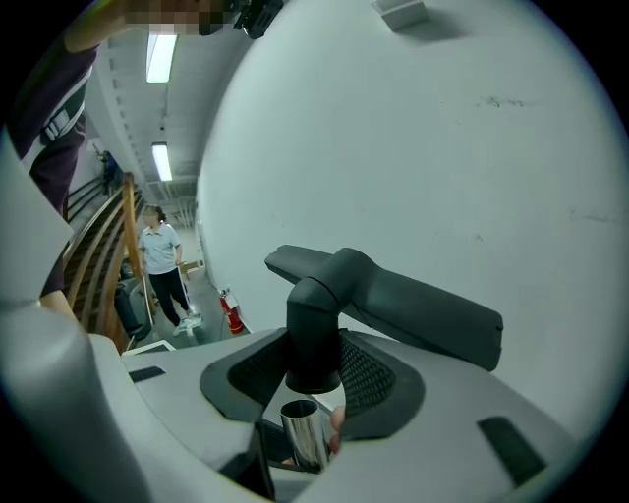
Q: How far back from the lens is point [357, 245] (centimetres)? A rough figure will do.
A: 28 centimetres
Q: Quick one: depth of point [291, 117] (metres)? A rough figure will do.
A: 0.32 metres
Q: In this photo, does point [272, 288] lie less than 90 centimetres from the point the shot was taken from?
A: yes
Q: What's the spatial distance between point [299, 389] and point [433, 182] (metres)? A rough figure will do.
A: 0.28 metres
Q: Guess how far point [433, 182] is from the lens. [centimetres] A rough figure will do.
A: 16 centimetres
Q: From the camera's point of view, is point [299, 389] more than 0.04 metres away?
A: yes
